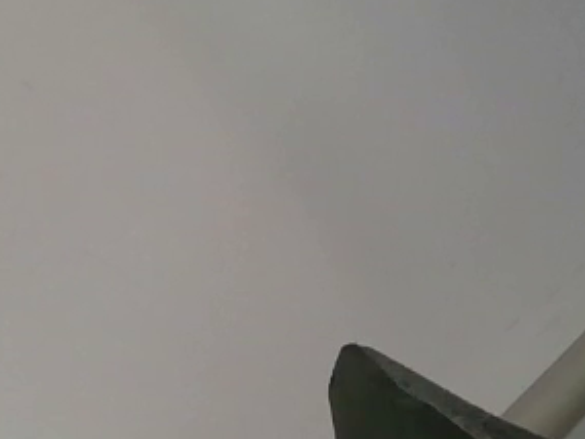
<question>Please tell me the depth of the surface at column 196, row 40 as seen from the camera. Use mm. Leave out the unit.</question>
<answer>301</answer>
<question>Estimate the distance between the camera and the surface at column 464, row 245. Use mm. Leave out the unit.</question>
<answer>347</answer>
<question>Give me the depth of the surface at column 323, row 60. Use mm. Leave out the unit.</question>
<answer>318</answer>
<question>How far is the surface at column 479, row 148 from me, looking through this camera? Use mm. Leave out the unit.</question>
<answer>343</answer>
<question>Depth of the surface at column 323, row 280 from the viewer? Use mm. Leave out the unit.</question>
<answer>329</answer>
